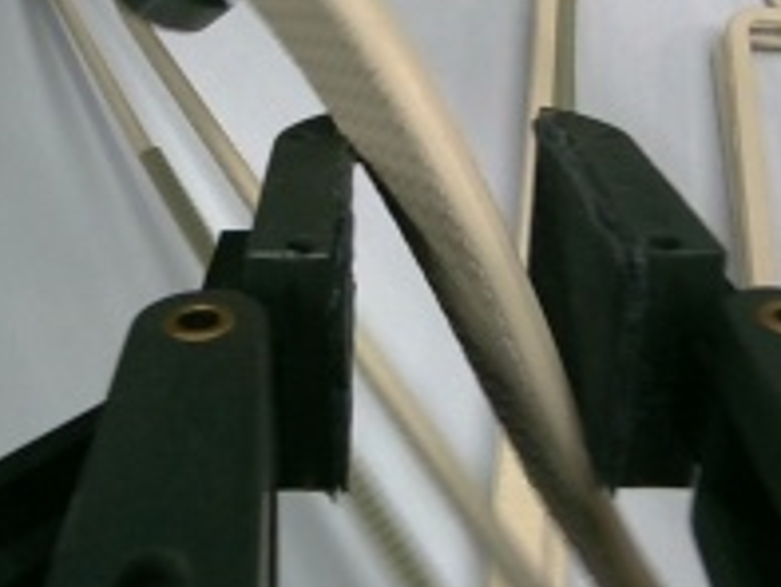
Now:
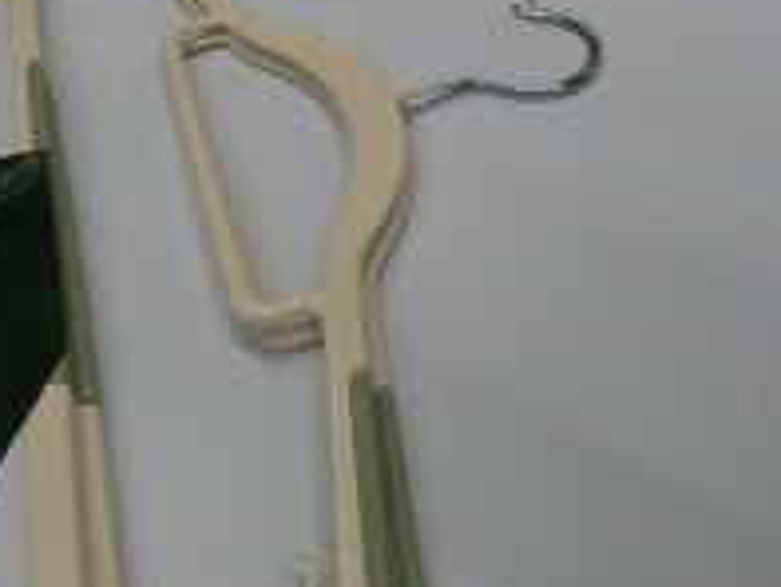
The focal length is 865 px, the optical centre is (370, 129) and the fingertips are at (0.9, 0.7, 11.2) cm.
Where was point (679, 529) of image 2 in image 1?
out of view
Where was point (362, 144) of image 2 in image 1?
out of view
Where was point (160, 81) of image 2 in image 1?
[707, 75]
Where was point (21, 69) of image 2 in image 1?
out of view
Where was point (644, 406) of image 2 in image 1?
out of view
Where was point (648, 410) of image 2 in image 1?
out of view
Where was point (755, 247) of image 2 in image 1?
out of view
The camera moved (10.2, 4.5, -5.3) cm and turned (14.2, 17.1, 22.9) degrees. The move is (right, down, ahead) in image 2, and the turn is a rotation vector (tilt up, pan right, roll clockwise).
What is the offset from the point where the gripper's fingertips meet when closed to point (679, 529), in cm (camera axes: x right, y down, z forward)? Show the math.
In image 1: out of view, so can't triangulate
Estimated depth ≈ 18.9 cm
Right of the camera = (x - centre x) * depth / focal length = (679 - 370) * 18.9 / 865 = 6.8 cm
Down from the camera = (y - centre y) * depth / focal length = (529 - 129) * 18.9 / 865 = 8.7 cm
From the fingertips = (right, down, depth) - fingertips = (6.8, 8.7, 18.9) - (0.9, 0.7, 11.2) = (5.9, 8.0, 7.7) cm
Between the fingers? no
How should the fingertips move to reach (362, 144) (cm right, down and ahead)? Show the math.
In image 1: out of view, so can't triangulate
Estimated depth ≈ 28.2 cm
Right of the camera = (x - centre x) * depth / focal length = (362 - 370) * 28.2 / 865 = -0.3 cm
Down from the camera = (y - centre y) * depth / focal length = (144 - 129) * 28.2 / 865 = 0.5 cm
From the fingertips = (right, down, depth) - fingertips = (-0.3, 0.5, 28.2) - (0.9, 0.7, 11.2) = (-1.2, -0.2, 17.0) cm
Between the fingers? no
